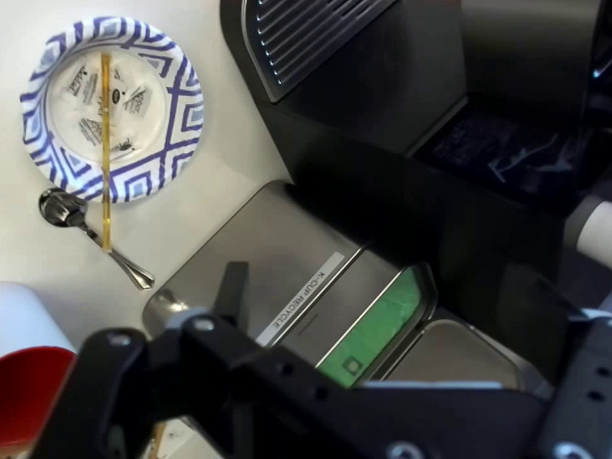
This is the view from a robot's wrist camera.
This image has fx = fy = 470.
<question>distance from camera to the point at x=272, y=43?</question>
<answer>44.2 centimetres.</answer>
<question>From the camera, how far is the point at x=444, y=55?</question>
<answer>41.8 centimetres.</answer>
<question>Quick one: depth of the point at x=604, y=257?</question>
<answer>30.9 centimetres.</answer>
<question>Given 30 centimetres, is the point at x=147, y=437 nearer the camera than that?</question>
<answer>Yep.</answer>
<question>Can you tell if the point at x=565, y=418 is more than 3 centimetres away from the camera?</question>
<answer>Yep.</answer>
